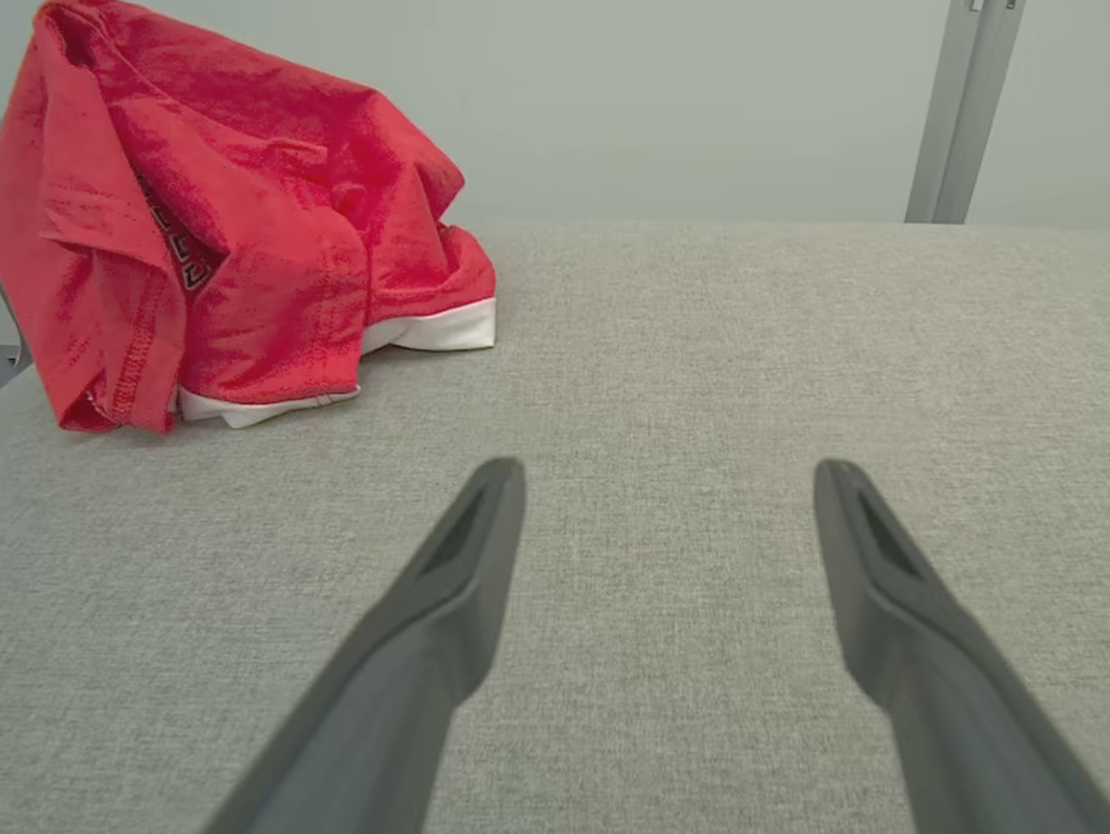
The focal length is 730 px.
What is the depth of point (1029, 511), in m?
0.238
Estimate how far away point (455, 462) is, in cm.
25.3
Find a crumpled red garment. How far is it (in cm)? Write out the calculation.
Location: (221, 215)
Opposite edges: (156, 12), (291, 410)
Size in the image = sqrt((291 - 156)^2 + (410 - 12)^2) = 420 px
Real size ≈ 15.6 cm
Depth = focal length * real size / size in the image = 730 * 15.6 / 420 = 27.1 cm
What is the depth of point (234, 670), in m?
0.193
